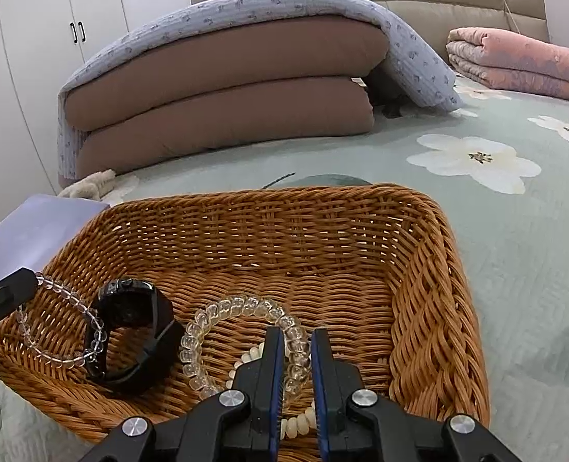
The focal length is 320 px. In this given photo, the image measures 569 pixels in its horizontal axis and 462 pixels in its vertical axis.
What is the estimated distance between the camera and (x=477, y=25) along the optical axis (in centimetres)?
110.2

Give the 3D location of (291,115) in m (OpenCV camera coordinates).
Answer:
(0.010, -0.190, 0.499)

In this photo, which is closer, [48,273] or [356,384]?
[356,384]

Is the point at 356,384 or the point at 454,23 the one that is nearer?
the point at 356,384

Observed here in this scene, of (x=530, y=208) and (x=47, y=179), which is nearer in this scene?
(x=530, y=208)

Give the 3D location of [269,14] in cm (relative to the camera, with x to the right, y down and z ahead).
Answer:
(-2.9, -36.3, 44.1)

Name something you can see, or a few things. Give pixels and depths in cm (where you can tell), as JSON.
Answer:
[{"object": "clear round-bead bracelet", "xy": [61, 319]}, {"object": "chunky translucent bracelet", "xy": [216, 325]}, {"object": "black watch", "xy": [133, 325], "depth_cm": 18.6}]

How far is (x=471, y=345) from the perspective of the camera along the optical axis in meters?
0.097

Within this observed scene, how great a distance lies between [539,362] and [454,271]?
96 millimetres

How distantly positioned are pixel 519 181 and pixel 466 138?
161 millimetres

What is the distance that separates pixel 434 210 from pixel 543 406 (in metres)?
0.136

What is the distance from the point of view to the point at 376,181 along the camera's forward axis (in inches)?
13.92

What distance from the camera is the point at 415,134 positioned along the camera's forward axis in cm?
47.4

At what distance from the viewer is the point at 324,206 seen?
216 millimetres

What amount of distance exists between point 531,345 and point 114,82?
68.3cm

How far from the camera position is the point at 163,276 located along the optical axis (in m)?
0.257

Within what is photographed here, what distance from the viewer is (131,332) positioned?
0.203 meters

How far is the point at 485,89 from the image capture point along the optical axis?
0.800 metres
